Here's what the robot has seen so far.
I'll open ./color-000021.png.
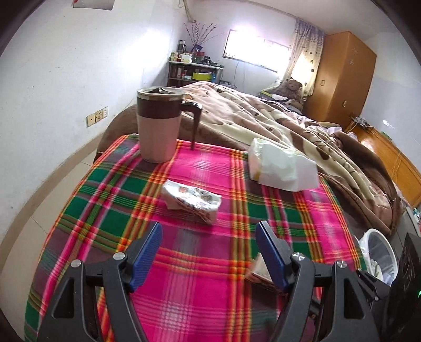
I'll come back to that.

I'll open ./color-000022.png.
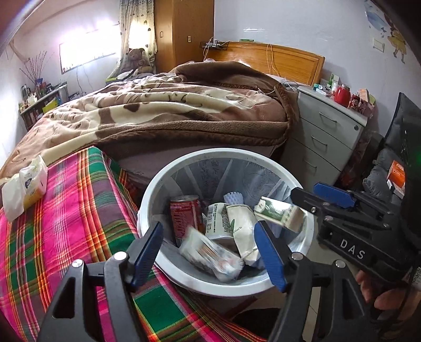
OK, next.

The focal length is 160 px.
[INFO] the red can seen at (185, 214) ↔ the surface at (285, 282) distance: 0.19 m
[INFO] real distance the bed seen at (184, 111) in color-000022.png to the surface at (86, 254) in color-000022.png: 0.53 m
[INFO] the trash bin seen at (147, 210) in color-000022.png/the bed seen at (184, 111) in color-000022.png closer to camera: The trash bin
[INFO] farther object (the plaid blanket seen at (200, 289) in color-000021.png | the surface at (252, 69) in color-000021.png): The surface at (252, 69) in color-000021.png
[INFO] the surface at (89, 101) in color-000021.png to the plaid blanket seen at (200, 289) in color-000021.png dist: 1.35 m
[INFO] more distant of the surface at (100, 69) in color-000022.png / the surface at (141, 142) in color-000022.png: The surface at (100, 69) in color-000022.png
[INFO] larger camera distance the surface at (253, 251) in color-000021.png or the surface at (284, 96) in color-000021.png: The surface at (284, 96) in color-000021.png
